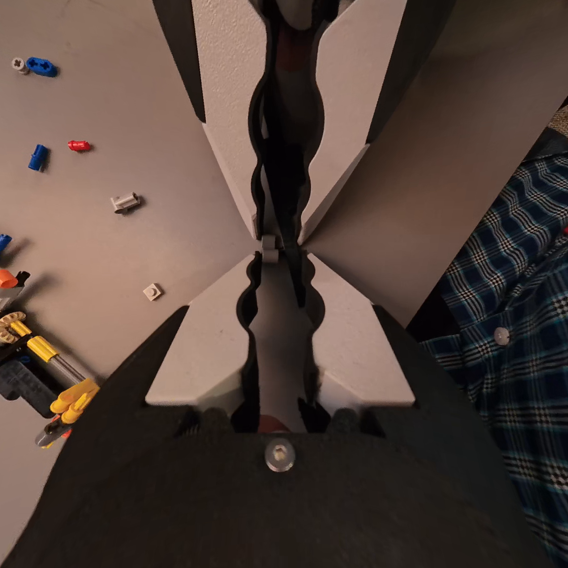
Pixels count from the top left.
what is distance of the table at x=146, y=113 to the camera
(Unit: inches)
Estimated at 6.0 inches.
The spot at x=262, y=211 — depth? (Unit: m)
0.134 meters from the camera.
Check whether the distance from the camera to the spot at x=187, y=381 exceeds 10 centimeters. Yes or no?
No.
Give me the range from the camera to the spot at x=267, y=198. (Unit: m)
About 0.155 meters.
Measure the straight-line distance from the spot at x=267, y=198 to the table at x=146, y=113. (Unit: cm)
About 9.2 centimeters apart.
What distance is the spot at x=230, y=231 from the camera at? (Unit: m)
Close to 0.154 meters.
